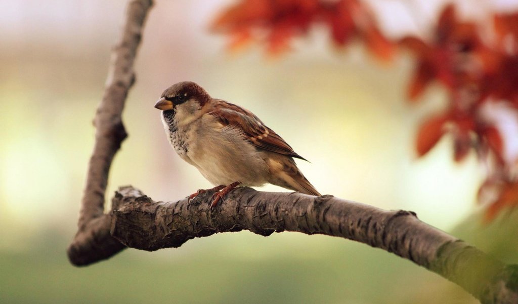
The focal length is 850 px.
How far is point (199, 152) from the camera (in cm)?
60.6
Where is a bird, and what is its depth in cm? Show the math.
Location: (227, 144)
Edge pixels: (159, 100), (319, 195)
Apparent size = √((319 − 159)² + (195 − 100)²) = 186 px
Real size ≈ 13.3 cm
Depth = focal length × real size ÷ apparent size = 850 × 13.3 ÷ 186 = 60.8 cm
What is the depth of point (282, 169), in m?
0.62
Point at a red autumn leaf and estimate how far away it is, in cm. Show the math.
Location: (430, 134)
Edge pixels: (417, 155), (442, 115)
Apparent size = √((442 − 417)² + (155 − 115)²) = 47 px
Real size ≈ 3.4 cm
Depth = focal length × real size ÷ apparent size = 850 × 3.4 ÷ 47 = 61.5 cm
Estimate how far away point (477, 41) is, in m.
0.61
